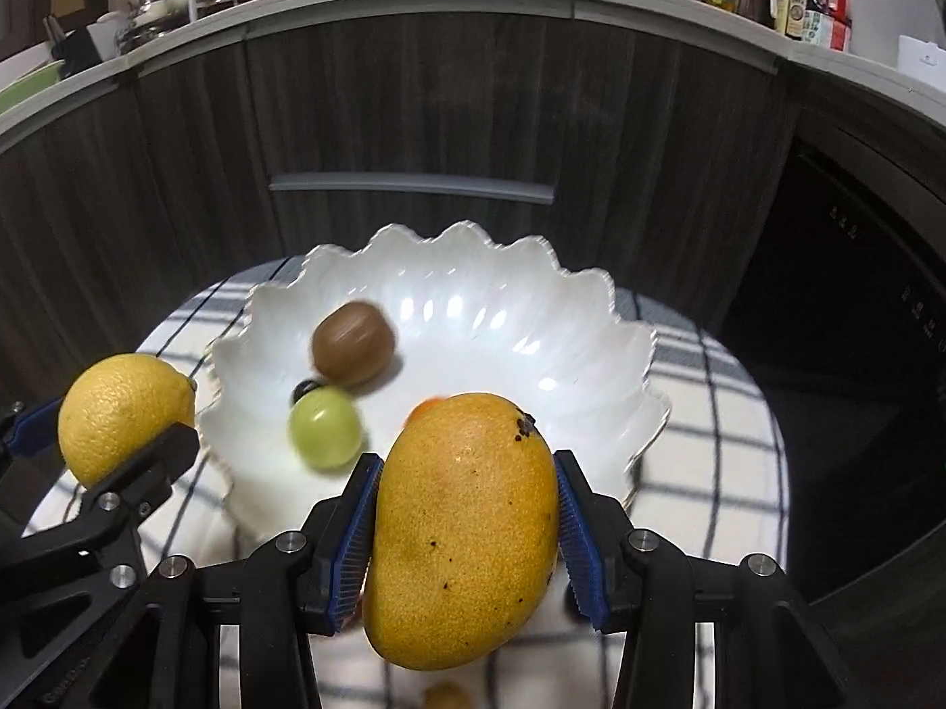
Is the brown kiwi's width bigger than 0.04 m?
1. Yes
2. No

1

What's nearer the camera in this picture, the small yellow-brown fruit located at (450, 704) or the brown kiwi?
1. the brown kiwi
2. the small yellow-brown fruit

2

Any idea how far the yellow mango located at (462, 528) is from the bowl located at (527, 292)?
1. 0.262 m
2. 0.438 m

1

